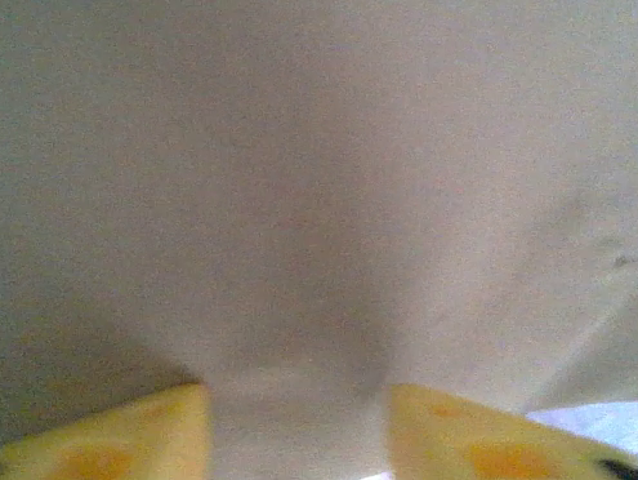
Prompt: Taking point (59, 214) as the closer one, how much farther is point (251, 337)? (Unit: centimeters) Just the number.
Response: 3.0

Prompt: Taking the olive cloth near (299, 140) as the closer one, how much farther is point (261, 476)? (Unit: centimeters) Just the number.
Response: 4.4

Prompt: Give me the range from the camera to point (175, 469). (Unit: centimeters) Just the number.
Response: 7.0

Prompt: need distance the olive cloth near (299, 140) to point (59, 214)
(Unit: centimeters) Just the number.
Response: 3.6

